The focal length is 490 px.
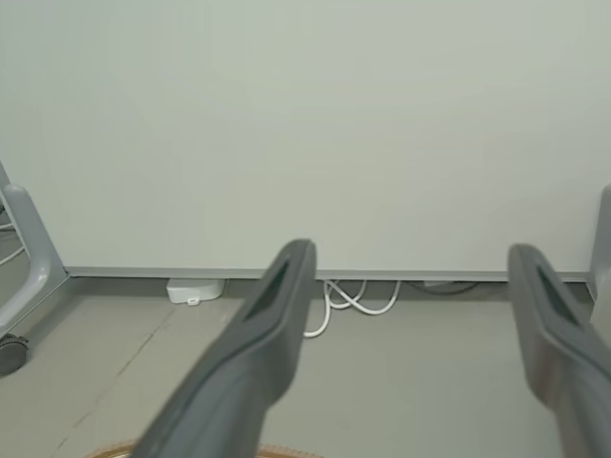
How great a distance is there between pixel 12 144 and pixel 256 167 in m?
0.398

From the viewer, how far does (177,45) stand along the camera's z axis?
0.716 metres

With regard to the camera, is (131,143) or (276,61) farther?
(131,143)

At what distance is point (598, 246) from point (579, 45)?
0.317 metres

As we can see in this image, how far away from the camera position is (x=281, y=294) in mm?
93

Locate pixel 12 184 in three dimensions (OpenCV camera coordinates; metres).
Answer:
(-0.481, -0.075, 0.926)

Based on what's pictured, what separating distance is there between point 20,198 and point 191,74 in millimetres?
406

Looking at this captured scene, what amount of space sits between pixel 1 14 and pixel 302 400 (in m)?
0.684

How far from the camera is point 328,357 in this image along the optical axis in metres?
0.789

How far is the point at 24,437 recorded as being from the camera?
76.6 cm

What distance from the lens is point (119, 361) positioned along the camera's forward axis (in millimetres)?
871

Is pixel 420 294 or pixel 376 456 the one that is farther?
pixel 420 294

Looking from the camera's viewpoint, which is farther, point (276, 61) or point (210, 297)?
point (210, 297)

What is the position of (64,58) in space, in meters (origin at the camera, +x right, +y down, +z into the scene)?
(-0.336, -0.242, 0.773)

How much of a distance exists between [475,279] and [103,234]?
0.647 metres

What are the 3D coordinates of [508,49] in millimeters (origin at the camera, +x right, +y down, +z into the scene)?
(257, -233, 592)

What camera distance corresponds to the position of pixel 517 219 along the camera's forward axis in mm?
710

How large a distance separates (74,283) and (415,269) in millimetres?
700

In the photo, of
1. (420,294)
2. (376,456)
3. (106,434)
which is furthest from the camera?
(420,294)

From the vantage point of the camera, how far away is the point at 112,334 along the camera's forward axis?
935 millimetres

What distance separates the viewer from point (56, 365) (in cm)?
88.8

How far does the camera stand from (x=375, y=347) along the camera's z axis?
78.9cm

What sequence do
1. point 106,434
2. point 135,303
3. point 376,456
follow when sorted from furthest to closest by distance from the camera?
point 135,303
point 106,434
point 376,456
